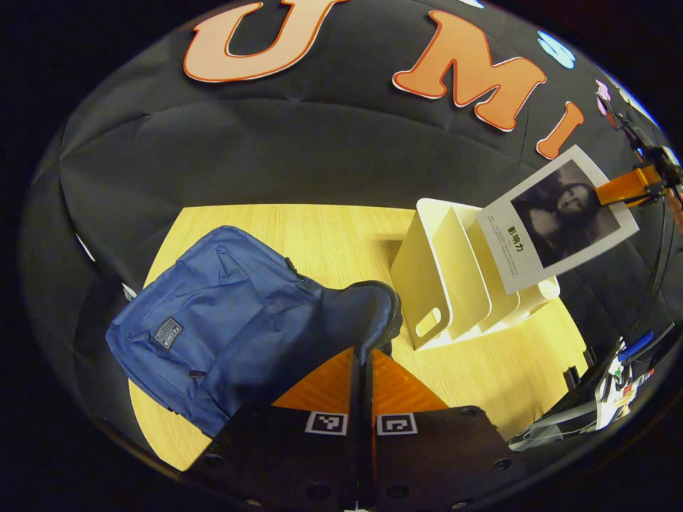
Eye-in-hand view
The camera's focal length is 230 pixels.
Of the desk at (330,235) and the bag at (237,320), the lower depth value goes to the bag.
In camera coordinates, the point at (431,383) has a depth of 12 inches.
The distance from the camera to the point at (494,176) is 22 inches.
